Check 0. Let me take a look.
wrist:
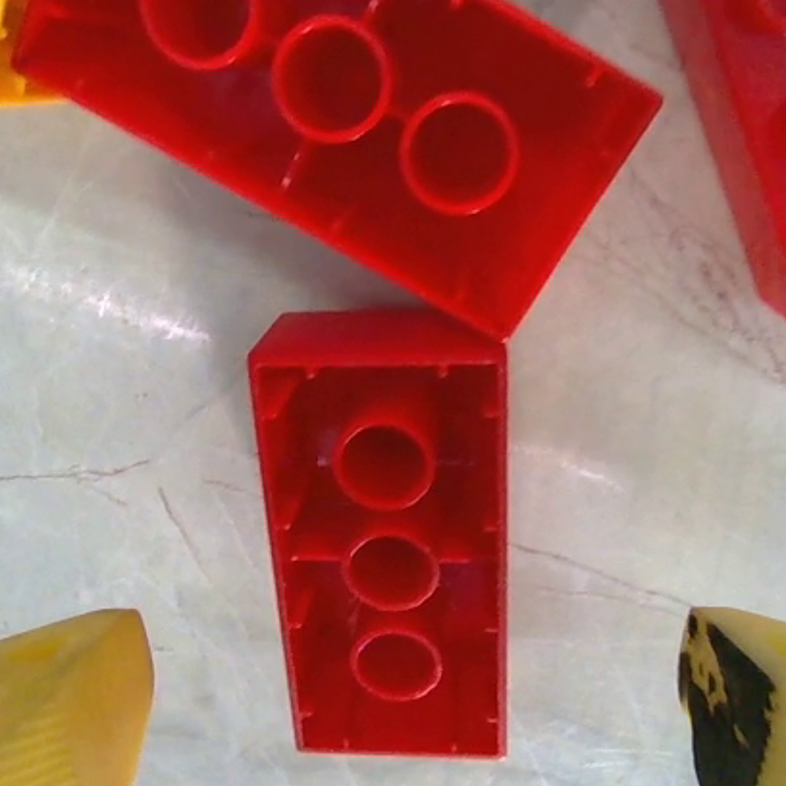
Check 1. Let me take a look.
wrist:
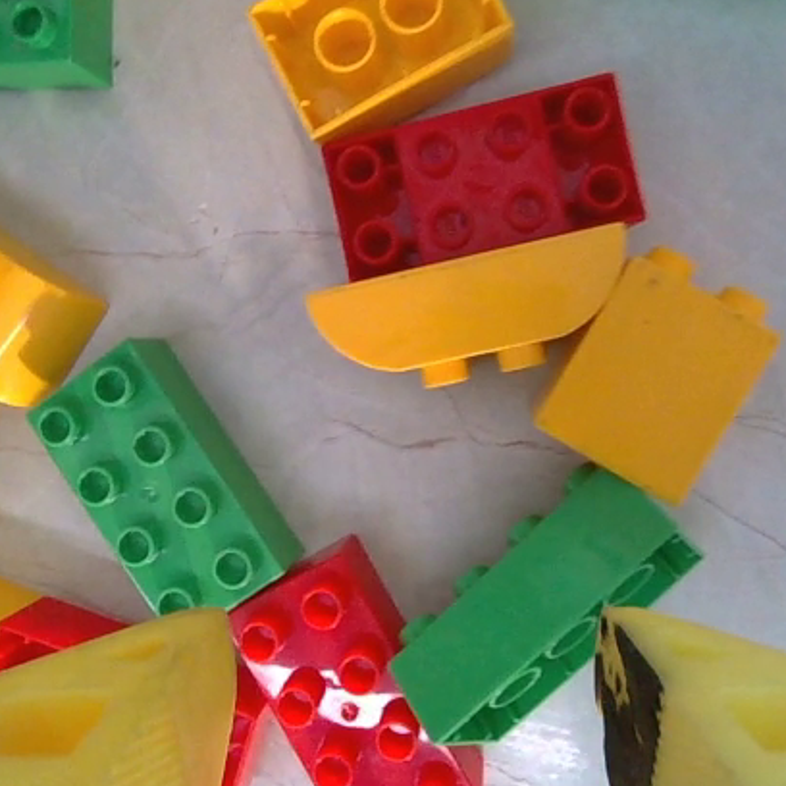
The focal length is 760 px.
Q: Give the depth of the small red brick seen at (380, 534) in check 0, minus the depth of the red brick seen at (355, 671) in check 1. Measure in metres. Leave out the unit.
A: -0.06
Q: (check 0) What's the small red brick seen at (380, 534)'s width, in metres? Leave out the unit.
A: 0.03
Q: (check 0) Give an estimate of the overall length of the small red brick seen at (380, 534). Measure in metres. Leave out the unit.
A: 0.07
